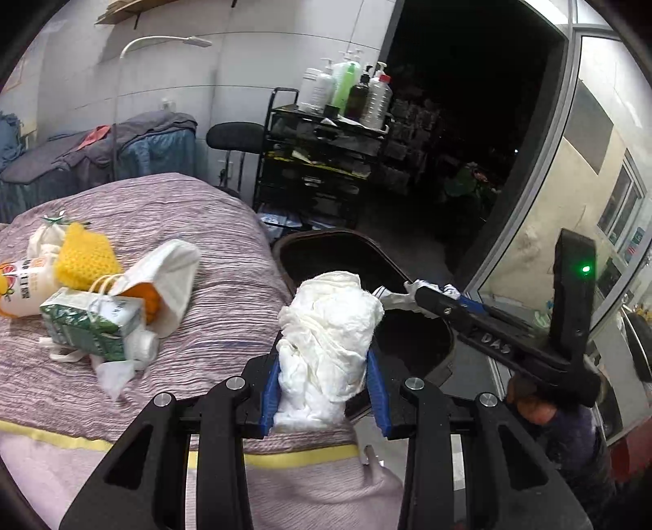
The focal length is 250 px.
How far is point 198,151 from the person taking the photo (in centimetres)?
105.6

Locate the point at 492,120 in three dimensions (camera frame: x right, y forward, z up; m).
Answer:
(2.029, 2.141, 1.885)

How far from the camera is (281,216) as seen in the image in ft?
2.62

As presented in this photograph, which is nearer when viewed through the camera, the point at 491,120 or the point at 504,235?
the point at 504,235

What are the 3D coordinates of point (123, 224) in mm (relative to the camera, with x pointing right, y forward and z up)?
(-269, 244, 65)

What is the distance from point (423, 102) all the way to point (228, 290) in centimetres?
293.3

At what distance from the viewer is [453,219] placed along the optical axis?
76.55 inches

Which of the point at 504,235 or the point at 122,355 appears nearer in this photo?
the point at 122,355

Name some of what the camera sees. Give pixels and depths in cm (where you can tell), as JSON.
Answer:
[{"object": "purple bedspread", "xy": [183, 211], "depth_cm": 28.2}, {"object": "crumpled white tissue wad", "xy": [327, 338], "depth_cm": 10.2}, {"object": "green carton", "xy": [87, 325]}, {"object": "white paper bag", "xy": [163, 272]}, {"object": "yellow foam net", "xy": [84, 255]}, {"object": "orange-labelled bottle", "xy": [21, 285]}]

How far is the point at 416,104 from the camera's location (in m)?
2.16

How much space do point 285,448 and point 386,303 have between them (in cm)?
14.3

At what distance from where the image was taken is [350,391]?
4.02 inches

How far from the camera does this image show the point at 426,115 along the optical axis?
2.19 metres

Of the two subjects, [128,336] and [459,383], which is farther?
[459,383]

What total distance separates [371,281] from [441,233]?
88.45 inches

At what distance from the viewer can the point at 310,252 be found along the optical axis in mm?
443

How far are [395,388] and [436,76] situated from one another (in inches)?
124.74

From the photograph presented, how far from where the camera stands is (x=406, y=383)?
0.08 m
